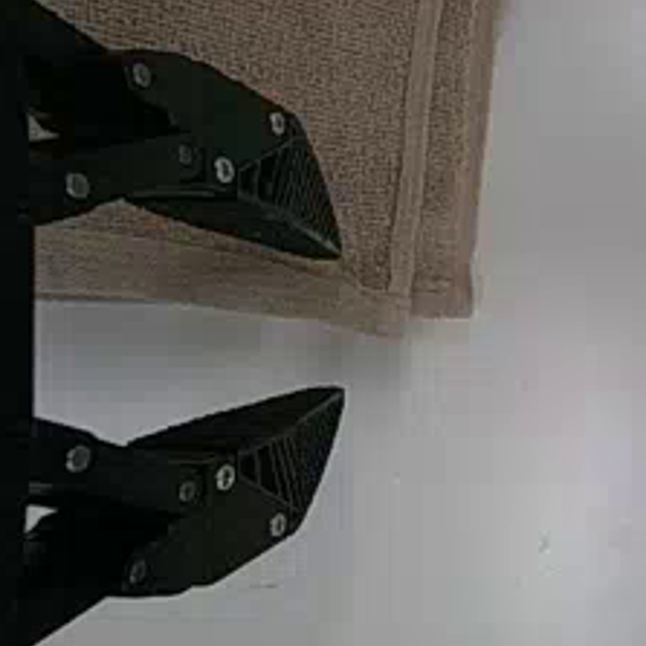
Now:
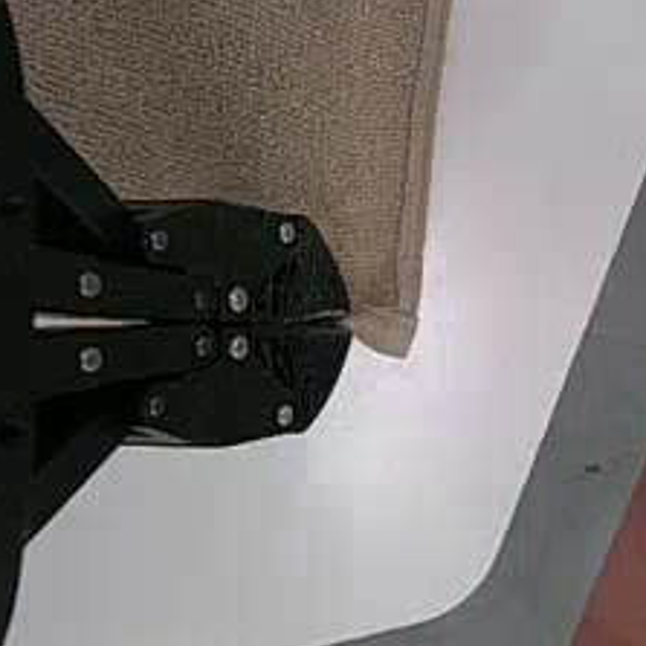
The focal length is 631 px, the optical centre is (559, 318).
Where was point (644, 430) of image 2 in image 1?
out of view
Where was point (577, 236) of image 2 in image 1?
out of view
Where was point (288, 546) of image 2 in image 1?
out of view
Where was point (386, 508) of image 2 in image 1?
out of view
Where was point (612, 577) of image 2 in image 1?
out of view
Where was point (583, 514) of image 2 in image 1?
out of view
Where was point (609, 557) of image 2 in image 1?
out of view
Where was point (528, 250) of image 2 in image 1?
out of view
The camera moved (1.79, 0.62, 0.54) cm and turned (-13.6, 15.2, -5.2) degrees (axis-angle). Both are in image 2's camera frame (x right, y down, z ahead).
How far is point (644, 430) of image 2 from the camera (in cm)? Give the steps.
In image 1: out of view, so can't triangulate
Depth ≈ 207.4 cm
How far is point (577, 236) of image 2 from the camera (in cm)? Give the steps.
In image 1: out of view, so can't triangulate
Depth ≈ 35.4 cm
